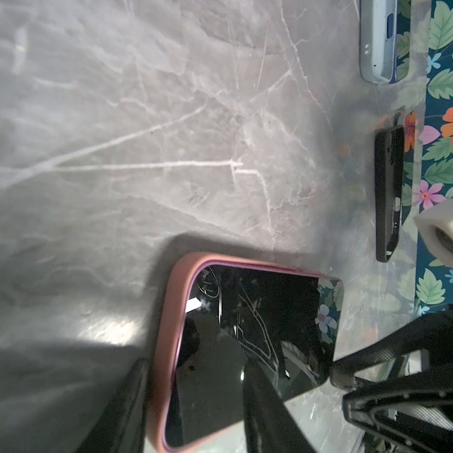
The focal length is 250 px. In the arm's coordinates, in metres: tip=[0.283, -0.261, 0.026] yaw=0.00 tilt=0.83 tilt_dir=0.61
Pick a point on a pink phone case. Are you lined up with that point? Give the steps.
Pink phone case: pixel (162, 353)
Spot straight below the gripper: (188, 370)
Error right in the picture ≈ -0.009 m
Error up in the picture ≈ 0.008 m
Picture right, in the arm's axes = (cos(yaw), sin(yaw)) = (cos(0.00), sin(0.00)) = (1.000, 0.000)
Picture up, in the arm's axes = (-sin(yaw), cos(yaw)) = (0.000, 1.000)
Move = error right * picture right + error up * picture up = -0.009 * (1.000, 0.000) + 0.008 * (0.000, 1.000) = (-0.009, 0.008) m
Target = tip + move = (0.283, -0.261) + (-0.009, 0.008) = (0.274, -0.253) m
Length of the move = sqrt((-0.009)^2 + 0.008^2) = 0.012 m
Lined up (within 0.02 m)? 0.012 < 0.02, so yes
